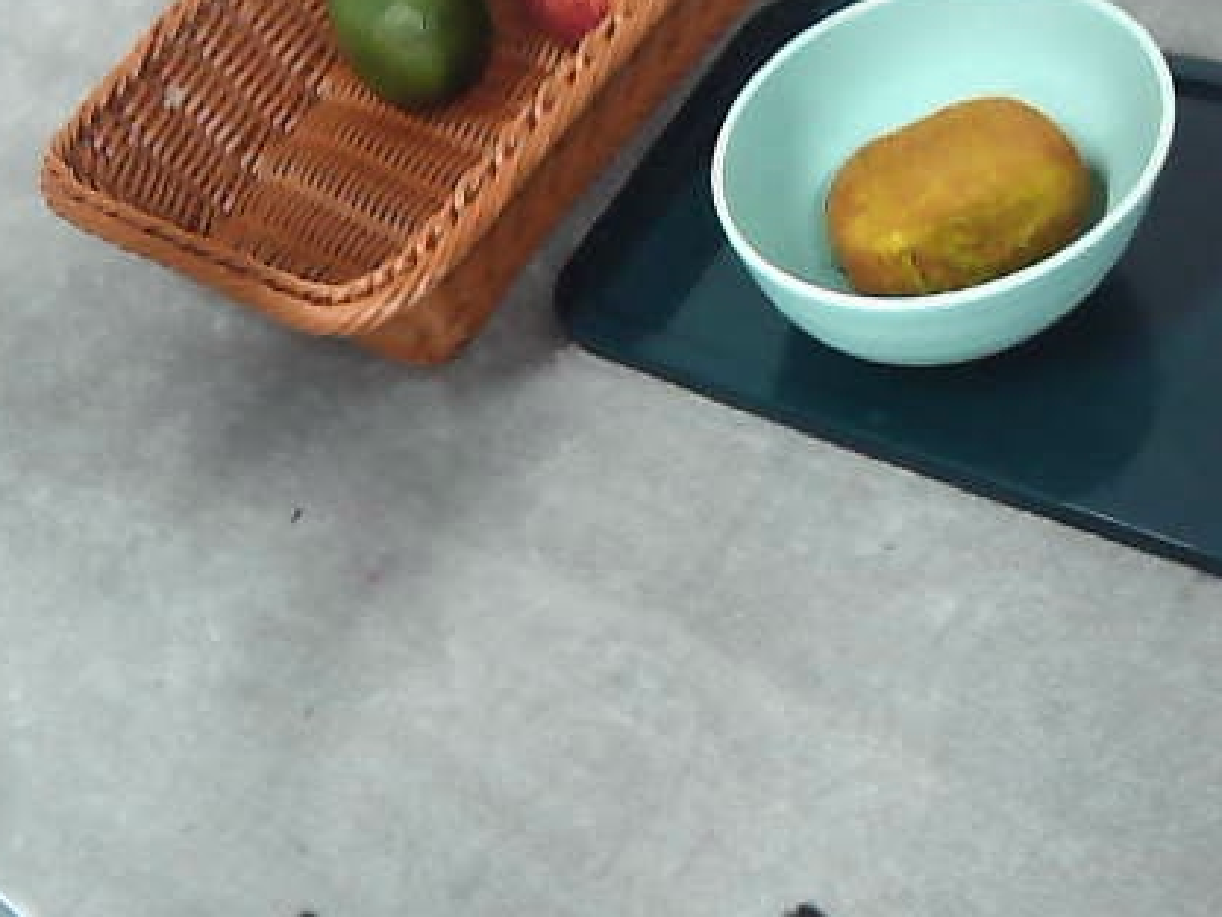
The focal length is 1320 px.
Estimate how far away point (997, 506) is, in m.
0.367
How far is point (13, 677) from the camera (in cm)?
45.7
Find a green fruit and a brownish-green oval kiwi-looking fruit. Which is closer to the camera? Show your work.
Green fruit: at (412, 13), depth ≈ 47.3 cm
Brownish-green oval kiwi-looking fruit: at (959, 198), depth ≈ 36.1 cm
Depths: 36.1 < 47.3
Closer to the camera: brownish-green oval kiwi-looking fruit
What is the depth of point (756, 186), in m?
0.390
